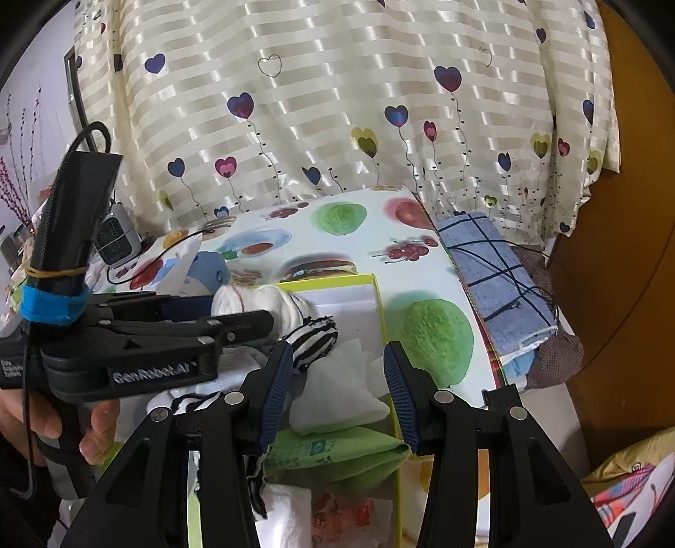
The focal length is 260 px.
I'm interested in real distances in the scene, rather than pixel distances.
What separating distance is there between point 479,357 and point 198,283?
26.3cm

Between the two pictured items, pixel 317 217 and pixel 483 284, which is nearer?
pixel 317 217

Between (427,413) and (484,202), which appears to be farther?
(484,202)

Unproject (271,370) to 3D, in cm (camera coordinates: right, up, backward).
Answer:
(-2.5, -3.4, -9.5)

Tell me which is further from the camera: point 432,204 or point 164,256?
point 432,204

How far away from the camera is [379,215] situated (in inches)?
14.52

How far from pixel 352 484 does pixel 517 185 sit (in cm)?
72.9

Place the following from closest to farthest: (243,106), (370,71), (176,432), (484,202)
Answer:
(176,432) → (370,71) → (243,106) → (484,202)

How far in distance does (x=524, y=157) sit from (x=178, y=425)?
76.9cm

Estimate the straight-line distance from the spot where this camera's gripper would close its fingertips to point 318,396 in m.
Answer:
0.034

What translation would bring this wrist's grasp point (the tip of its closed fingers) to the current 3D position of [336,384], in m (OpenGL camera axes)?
(0.000, -0.022, -0.013)

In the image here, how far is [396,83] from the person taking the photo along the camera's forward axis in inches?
14.93

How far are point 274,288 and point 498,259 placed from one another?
50.3 centimetres

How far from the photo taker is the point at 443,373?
187 mm

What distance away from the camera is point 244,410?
73 mm

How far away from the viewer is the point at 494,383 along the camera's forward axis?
0.170 m

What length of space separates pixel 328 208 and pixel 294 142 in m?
0.206

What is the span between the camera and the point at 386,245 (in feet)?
1.034

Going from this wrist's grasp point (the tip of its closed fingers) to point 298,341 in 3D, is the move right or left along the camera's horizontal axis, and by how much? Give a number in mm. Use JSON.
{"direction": "left", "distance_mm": 26}

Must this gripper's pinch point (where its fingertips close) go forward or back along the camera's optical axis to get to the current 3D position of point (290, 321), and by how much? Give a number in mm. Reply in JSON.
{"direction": "forward", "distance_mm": 60}

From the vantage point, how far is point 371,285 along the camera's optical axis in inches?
9.49

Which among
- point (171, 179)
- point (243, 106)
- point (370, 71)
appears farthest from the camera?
point (171, 179)

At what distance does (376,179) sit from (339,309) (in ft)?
1.351

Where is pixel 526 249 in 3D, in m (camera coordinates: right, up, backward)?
(0.505, 0.089, -0.549)

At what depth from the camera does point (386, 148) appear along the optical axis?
49.6cm

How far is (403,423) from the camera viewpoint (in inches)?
3.23

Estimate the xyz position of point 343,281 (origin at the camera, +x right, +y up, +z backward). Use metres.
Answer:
(0.007, 0.001, -0.243)
